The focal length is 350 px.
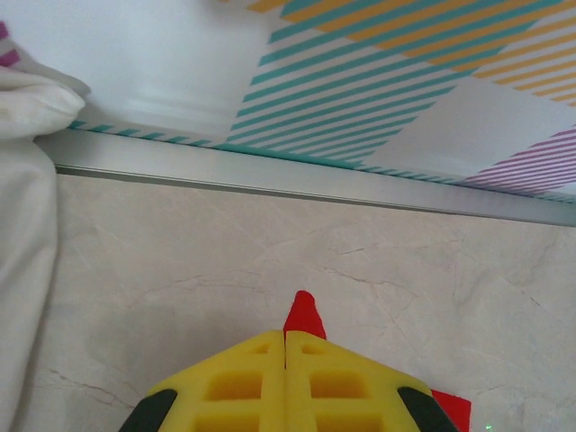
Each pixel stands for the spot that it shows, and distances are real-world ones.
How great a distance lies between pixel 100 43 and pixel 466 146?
0.195 m

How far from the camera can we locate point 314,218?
0.192 meters

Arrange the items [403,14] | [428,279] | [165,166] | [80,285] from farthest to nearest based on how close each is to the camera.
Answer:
[428,279] → [165,166] → [80,285] → [403,14]

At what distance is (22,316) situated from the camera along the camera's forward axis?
4.94 inches

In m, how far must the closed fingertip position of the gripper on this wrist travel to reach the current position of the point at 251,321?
0.074

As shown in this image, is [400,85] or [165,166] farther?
[165,166]

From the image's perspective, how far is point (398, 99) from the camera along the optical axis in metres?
0.165

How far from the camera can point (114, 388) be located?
138 mm

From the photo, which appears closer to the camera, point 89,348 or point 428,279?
point 89,348

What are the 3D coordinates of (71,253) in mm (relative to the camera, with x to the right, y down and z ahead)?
(-88, 15, 146)

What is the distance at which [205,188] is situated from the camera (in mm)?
190

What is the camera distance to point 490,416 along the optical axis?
7.73 inches

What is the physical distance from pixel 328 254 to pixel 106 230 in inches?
4.26

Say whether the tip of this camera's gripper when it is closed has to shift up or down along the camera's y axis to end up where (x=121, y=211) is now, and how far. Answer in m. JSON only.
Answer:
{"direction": "up", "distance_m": 0.038}

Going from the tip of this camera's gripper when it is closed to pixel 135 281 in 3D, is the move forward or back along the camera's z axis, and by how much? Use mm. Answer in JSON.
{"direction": "forward", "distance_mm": 59}

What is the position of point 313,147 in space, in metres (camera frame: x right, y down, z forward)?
(0.018, -0.041, 0.204)

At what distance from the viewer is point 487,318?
216mm

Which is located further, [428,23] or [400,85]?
[400,85]

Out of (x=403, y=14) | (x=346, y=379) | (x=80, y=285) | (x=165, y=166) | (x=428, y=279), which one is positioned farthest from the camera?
(x=428, y=279)

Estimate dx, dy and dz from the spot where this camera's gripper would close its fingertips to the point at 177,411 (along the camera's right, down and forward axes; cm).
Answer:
(-1.8, -0.3, -3.5)

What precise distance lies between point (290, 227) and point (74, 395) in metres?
0.116

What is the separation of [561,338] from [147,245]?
0.267 metres

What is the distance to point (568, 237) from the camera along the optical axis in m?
0.267

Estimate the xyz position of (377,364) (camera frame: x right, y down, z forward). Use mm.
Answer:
(19, 30, 72)

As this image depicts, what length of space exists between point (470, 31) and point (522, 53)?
0.094 feet

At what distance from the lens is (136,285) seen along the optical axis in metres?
0.151

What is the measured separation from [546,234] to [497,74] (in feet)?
0.549
